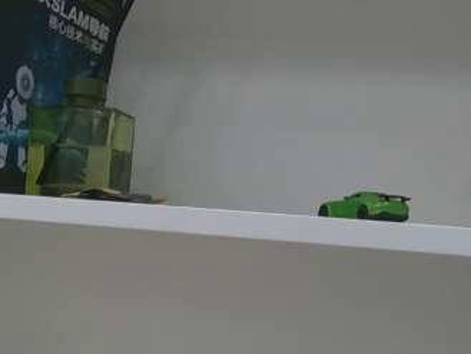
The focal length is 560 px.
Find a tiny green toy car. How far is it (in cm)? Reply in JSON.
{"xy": [368, 204], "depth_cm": 41.8}
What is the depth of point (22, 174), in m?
0.52
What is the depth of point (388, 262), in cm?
59.0
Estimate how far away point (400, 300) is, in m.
0.59
